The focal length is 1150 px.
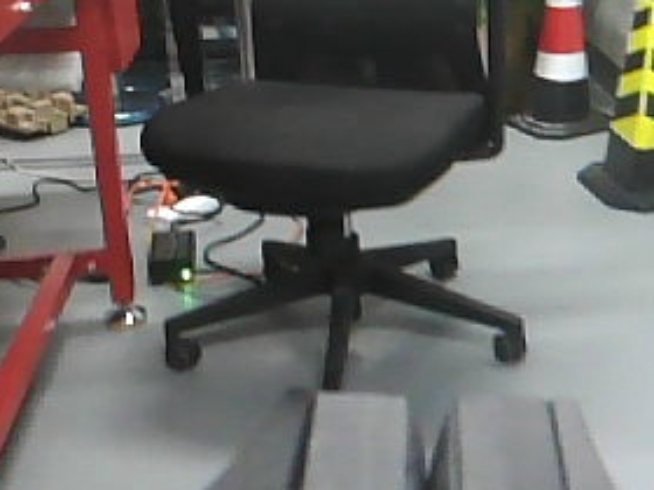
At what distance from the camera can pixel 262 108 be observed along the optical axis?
187.5cm

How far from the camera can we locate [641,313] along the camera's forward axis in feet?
7.01

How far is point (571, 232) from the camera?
2.53m

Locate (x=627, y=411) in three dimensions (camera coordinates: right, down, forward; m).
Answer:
(0.476, 0.266, 1.811)

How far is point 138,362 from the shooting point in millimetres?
2052

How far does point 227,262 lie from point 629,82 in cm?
104.8

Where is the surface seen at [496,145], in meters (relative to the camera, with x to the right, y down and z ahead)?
(0.290, -0.170, 1.959)

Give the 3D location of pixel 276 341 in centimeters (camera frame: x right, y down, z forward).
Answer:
(-8.9, 17.3, 207.1)

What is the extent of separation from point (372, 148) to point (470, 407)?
155.7 centimetres

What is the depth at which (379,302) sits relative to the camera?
2254 millimetres

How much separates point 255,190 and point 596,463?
5.206 ft

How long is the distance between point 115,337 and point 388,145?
2.458 ft

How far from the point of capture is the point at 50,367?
2065 millimetres

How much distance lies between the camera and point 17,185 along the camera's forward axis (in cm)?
299.2

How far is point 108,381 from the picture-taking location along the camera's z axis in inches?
78.59

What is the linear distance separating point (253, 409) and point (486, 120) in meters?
0.62

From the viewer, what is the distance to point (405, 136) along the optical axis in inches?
66.75

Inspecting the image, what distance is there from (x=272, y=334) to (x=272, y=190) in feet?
1.63
